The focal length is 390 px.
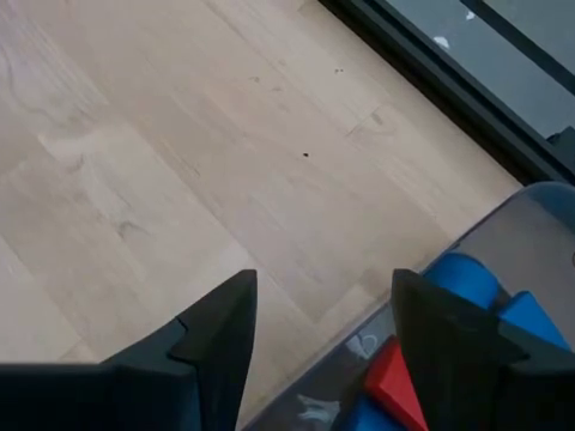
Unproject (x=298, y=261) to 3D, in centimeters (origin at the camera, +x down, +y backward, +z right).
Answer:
(2.6, -21.9, 0.6)

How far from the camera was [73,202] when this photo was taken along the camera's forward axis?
0.220m

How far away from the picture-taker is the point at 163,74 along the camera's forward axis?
24.9 cm

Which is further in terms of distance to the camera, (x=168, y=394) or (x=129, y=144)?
(x=129, y=144)

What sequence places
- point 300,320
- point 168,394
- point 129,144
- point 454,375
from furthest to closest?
point 129,144
point 300,320
point 454,375
point 168,394

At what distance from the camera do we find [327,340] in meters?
0.207

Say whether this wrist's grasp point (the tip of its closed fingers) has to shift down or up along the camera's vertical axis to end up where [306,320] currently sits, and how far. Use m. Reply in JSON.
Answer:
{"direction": "down", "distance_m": 0.037}

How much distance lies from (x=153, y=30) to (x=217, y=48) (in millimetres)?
44

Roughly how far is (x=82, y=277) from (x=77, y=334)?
0.030m

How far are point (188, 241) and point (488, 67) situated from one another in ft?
4.443

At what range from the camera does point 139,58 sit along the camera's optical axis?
25.2 cm

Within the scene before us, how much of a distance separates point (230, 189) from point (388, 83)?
12.9 centimetres

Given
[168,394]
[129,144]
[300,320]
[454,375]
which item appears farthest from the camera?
[129,144]

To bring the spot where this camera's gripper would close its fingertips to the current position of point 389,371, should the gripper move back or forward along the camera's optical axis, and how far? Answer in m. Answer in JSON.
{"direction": "forward", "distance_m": 0.062}

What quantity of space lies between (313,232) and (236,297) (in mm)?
143

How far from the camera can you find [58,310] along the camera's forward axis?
20.2 centimetres

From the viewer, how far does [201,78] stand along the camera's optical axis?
0.822 feet

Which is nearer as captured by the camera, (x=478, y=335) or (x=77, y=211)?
(x=478, y=335)

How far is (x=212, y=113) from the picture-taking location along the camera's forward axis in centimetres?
24.4

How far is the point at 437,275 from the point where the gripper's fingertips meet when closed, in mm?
116

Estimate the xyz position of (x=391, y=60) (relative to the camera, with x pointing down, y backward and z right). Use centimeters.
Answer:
(-10.5, -26.3, 7.0)

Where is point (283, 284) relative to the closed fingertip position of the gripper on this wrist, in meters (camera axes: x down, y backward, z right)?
(0.019, -0.106, -0.013)

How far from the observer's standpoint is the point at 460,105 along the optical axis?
0.245 metres

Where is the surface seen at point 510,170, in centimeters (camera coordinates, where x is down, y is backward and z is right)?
(-2.8, -24.3, 14.1)

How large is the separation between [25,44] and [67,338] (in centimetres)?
18.8

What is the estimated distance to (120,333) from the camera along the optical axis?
201 mm

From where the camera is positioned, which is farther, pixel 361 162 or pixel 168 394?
pixel 361 162
